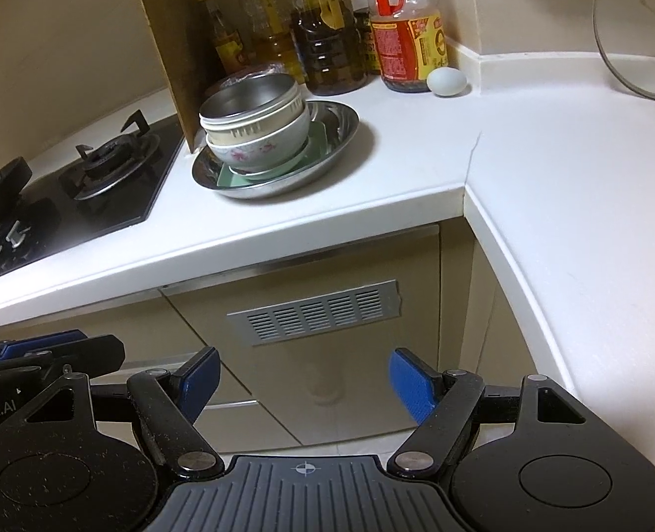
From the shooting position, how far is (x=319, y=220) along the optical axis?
1.187 ft

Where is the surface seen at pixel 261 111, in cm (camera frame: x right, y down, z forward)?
(-6.4, -15.5, 34.5)

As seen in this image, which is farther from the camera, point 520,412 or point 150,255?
point 150,255

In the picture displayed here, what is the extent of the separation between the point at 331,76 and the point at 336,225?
33.8cm

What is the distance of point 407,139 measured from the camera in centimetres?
42.8

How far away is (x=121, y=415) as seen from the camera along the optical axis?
0.240 feet

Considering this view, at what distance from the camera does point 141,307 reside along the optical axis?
1.508 ft

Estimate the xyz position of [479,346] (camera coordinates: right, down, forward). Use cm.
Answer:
(21.6, 11.3, 48.7)

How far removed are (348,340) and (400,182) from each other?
10.69 inches

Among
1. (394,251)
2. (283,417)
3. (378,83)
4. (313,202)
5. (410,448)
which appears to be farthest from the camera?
(283,417)

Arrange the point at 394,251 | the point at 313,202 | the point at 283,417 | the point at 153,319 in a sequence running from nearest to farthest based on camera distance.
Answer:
1. the point at 313,202
2. the point at 394,251
3. the point at 153,319
4. the point at 283,417

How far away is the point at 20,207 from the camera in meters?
0.66

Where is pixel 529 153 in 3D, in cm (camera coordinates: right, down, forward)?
(22.9, -12.5, 36.0)

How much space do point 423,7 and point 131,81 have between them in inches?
28.05

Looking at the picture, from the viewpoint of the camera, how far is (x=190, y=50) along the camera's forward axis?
54.6cm

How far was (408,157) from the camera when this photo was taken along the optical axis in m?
0.40

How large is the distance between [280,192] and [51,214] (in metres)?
0.52

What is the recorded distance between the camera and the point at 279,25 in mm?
577

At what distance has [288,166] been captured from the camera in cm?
40.4

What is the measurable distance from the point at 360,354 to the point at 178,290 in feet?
0.99

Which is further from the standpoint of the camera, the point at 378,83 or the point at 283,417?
the point at 283,417

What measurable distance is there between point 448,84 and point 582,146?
0.704 feet

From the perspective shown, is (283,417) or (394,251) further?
(283,417)
